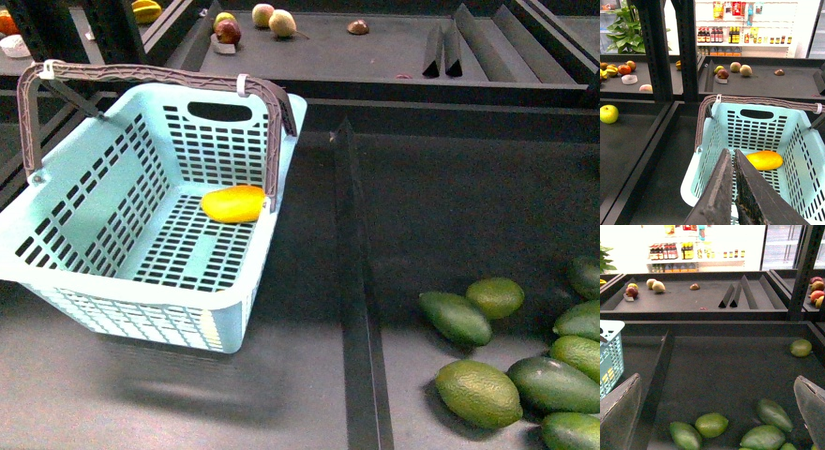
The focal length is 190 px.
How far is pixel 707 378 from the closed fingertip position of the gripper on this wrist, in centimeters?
57.1

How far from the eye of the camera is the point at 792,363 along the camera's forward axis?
0.727m

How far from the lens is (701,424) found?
1.525ft

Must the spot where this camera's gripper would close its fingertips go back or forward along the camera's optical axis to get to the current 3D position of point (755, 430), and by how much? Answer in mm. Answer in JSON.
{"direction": "forward", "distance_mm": 339}

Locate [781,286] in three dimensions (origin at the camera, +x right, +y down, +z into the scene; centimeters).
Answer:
(40.2, -29.9, 112.0)

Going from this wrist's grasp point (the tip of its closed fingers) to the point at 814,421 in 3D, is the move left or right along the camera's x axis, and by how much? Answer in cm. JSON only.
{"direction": "right", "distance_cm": 4.4}

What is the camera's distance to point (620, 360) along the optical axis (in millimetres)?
596

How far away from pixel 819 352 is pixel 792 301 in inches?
9.70

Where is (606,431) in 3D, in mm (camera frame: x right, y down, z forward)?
(-39, 35, 66)

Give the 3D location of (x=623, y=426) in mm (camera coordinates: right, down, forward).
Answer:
(-39, 39, 78)

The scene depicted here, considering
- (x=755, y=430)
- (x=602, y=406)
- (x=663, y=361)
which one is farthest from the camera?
(x=663, y=361)

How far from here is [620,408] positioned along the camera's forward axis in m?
0.074

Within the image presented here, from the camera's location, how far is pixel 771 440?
16.49 inches

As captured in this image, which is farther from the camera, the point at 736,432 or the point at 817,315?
the point at 817,315

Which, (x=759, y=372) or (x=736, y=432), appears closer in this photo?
(x=736, y=432)

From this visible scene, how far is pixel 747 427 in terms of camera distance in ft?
1.626

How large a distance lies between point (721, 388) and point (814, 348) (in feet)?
1.386

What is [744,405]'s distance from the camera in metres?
0.560

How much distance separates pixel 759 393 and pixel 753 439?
0.642 ft

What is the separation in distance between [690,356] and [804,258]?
58.2 centimetres

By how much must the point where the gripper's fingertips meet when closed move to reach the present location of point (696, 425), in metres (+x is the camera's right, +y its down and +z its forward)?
(-0.043, 0.202, 0.370)

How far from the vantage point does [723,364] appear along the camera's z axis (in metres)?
0.725

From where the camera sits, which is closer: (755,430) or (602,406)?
(602,406)

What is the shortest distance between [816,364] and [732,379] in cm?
33.2

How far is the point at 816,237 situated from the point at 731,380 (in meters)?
0.586

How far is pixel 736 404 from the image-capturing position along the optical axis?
22.22 inches

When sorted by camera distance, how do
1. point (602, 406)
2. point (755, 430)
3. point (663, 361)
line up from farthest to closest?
point (663, 361), point (755, 430), point (602, 406)
